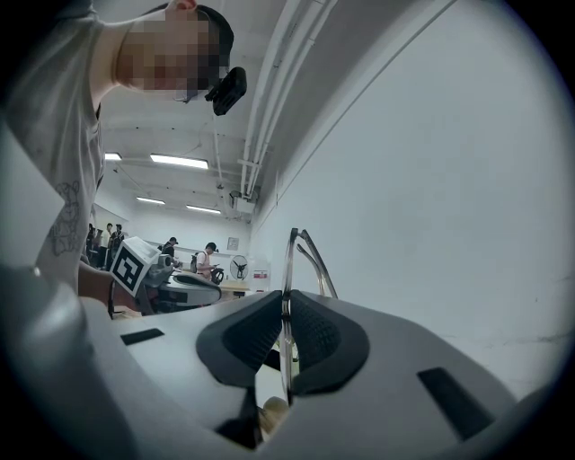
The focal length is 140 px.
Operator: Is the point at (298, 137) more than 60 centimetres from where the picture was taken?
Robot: Yes
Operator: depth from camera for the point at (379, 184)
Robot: 45.1 centimetres
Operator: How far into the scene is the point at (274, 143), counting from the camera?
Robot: 235.7 centimetres
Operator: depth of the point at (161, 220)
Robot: 408.4 centimetres
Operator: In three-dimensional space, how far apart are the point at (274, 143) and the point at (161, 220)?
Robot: 507.5 centimetres
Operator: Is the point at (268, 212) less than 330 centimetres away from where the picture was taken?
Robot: Yes
